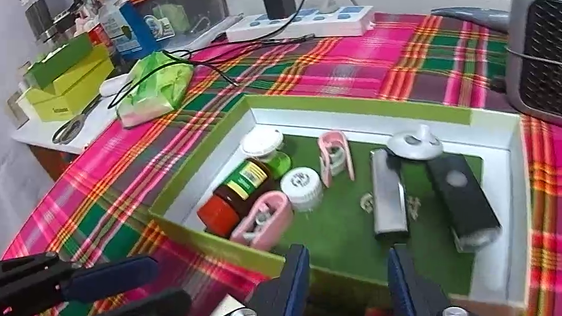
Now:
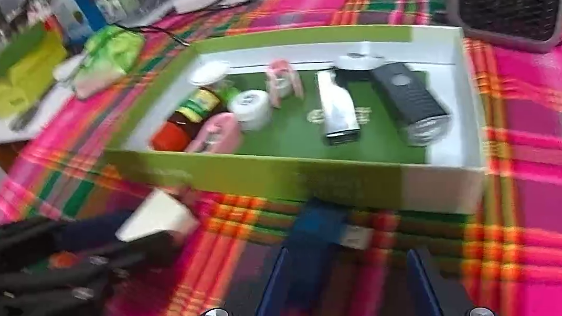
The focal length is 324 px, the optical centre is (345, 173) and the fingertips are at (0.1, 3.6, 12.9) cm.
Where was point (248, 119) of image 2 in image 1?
[299, 201]
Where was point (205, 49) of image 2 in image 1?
[257, 104]
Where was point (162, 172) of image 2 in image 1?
[209, 247]
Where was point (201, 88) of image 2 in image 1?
[251, 160]
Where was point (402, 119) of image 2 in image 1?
[453, 225]
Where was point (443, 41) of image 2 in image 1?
[501, 127]
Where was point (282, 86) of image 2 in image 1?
[335, 165]
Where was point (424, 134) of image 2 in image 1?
[473, 242]
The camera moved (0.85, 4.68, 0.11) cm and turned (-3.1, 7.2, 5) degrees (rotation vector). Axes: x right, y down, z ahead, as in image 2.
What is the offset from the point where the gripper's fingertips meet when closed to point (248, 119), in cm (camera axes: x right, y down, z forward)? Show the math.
In image 1: (299, 201)
Lens distortion: small
Corrected for the turn = (299, 201) rotated by (3.1, -7.2, -5) degrees = (259, 190)
Disparity in y = 190 - 119 = 71 px
Pixels from centre = 190 - 173 = 17 px
Depth = (focal length * move down - pixels from centre * move ahead) / disparity = (324 * 4.68 - 17 * 0.11) / 71 = (1516.32 - 1.87) / 71 = 1514.45 / 71 = 21.3 cm
Right of the camera ≈ -6.7 cm
Down from the camera ≈ -3.7 cm
From the fingertips = (right, down, depth) - fingertips = (-6.7, -3.7, 21.3) - (0.1, 3.6, 12.9) = (-6.8, -7.3, 8.4) cm
Would closing now pinch that exact spot? no
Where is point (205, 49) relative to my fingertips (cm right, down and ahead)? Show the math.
In image 1: (257, 104)
Lens distortion: too large to triangulate
Depth ≈ 27.1 cm
Right of the camera ≈ -13.3 cm
Down from the camera ≈ -11.8 cm
From the fingertips = (right, down, depth) - fingertips = (-13.3, -11.8, 27.1) - (0.1, 3.6, 12.9) = (-13.4, -15.4, 14.2) cm
Would closing now pinch that exact spot? no
